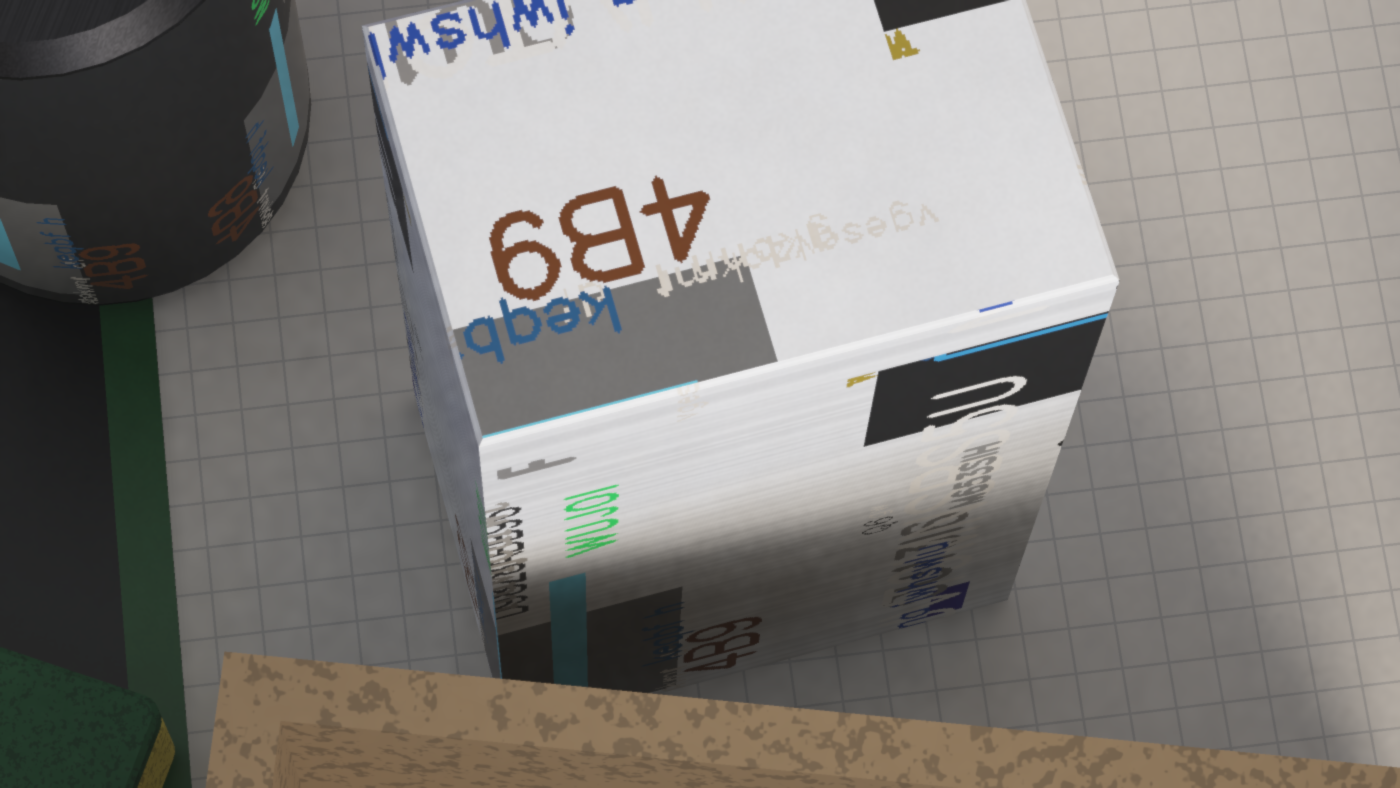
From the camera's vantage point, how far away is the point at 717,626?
0.659 m

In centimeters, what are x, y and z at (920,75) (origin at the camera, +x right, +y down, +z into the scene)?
(3.0, -4.4, 55.3)

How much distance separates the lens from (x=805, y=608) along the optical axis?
664mm

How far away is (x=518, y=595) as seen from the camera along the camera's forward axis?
608 millimetres

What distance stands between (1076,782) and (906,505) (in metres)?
0.071

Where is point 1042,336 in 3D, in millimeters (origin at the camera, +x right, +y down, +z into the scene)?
(48, -8, 559)

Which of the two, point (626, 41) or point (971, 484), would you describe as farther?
point (971, 484)

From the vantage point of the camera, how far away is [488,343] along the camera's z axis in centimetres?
53.9

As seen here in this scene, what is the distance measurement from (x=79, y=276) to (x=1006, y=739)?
0.682ft

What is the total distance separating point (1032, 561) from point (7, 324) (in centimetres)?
18.5

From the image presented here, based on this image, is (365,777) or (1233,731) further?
(1233,731)

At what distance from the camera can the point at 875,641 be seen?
0.695m

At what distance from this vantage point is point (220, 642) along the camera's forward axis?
693mm

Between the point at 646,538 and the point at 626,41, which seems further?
the point at 646,538

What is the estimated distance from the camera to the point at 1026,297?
54.3 cm

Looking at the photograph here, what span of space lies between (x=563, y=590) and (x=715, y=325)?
85 millimetres

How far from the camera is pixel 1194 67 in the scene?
2.398 ft
